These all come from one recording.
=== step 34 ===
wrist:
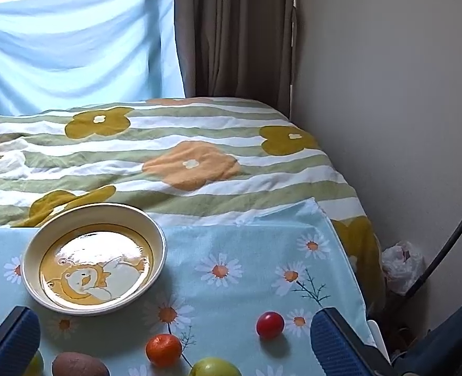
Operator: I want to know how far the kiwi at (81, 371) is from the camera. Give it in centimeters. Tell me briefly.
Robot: The camera is 25.0 cm from the kiwi at (81, 371).
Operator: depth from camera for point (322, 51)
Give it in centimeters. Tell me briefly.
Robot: 122.9 cm or so.
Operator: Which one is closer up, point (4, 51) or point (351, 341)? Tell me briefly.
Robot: Going with point (351, 341).
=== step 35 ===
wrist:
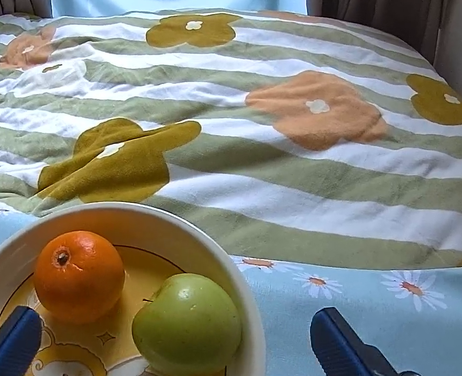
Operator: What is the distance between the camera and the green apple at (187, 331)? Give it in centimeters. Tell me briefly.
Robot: That's 13.7 cm.
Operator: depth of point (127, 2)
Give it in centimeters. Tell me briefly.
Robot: I'd say 121.0 cm.
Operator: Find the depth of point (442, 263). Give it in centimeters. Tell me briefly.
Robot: The depth is 40.0 cm.
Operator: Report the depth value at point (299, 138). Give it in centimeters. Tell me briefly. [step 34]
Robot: It's about 113.7 cm away.
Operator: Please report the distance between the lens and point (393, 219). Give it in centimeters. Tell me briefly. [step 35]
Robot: That's 45.8 cm.
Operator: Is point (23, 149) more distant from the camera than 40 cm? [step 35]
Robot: yes
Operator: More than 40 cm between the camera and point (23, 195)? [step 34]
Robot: yes
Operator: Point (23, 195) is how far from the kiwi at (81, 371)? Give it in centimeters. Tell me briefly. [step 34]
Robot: Best guess: 74.6 cm.
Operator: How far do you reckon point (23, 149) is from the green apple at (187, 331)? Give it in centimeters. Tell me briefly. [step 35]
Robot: About 62.7 cm, straight-line.
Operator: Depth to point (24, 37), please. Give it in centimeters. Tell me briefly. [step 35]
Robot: The depth is 94.1 cm.
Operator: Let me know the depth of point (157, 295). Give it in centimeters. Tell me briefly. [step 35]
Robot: It's 15.0 cm away.
